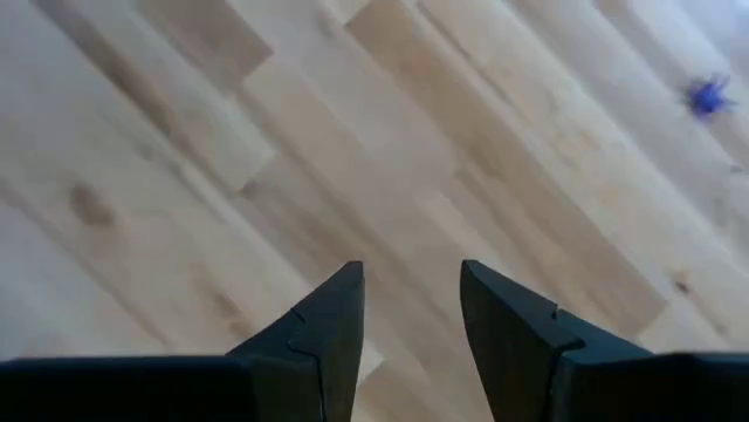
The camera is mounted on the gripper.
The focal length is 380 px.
Shift needed to aim at the purple spider trinket, excluding any forward motion?
A. right: 21cm, up: 3cm
B. right: 21cm, down: 3cm
C. left: 21cm, down: 3cm
D. left: 21cm, up: 3cm
A
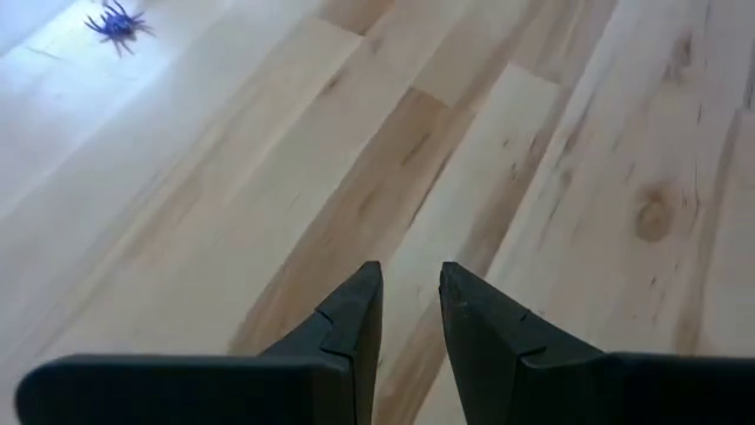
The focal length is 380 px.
Shift needed to aim at the small black spiky spider trinket, excluding any forward motion?
A. right: 18cm, up: 9cm
B. right: 18cm, down: 9cm
C. left: 18cm, up: 9cm
D. left: 18cm, down: 9cm
C
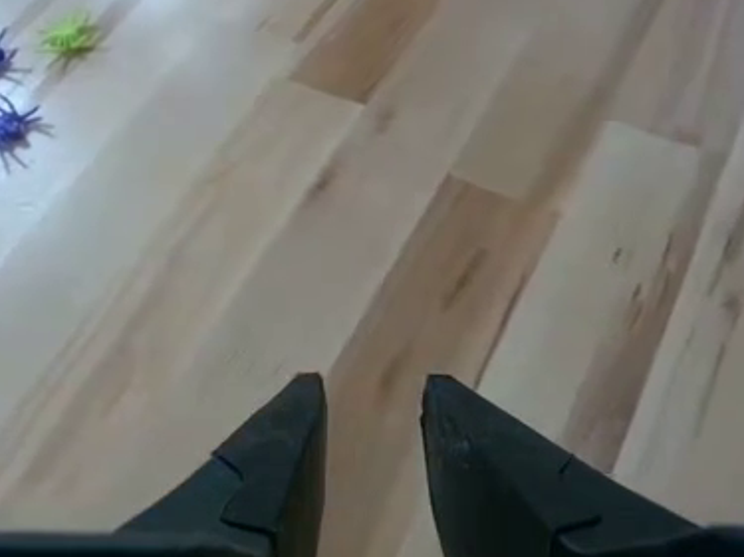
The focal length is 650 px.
Shift needed to aim at the yellow-green spider, excluding any forward motion?
A. right: 13cm, down: 7cm
B. left: 13cm, down: 7cm
C. right: 13cm, up: 7cm
D. left: 13cm, up: 7cm
D
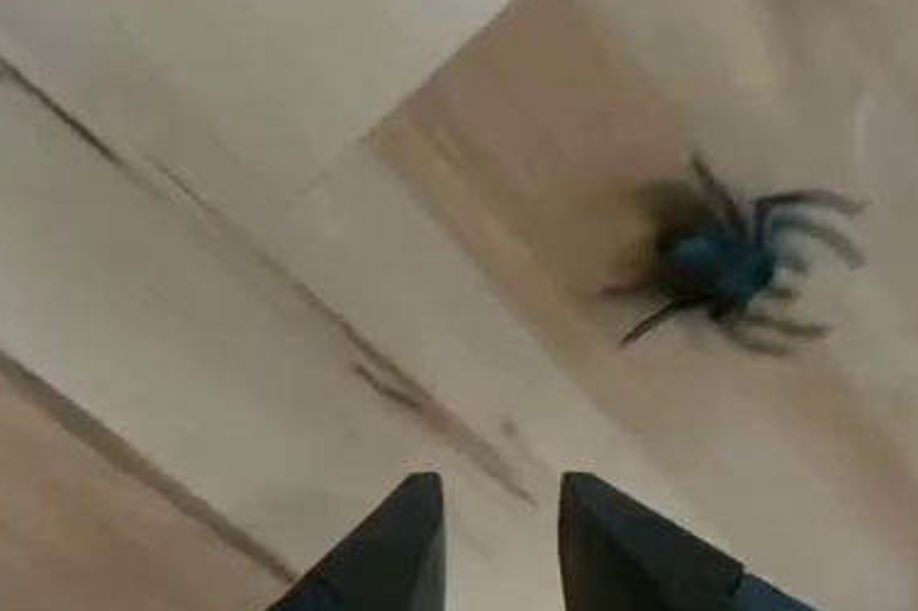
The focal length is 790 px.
Shift needed to aim at the small black plastic spider, excluding any forward motion?
A. right: 3cm, up: 3cm
B. left: 3cm, up: 3cm
C. right: 3cm, down: 3cm
D. left: 3cm, down: 3cm
A
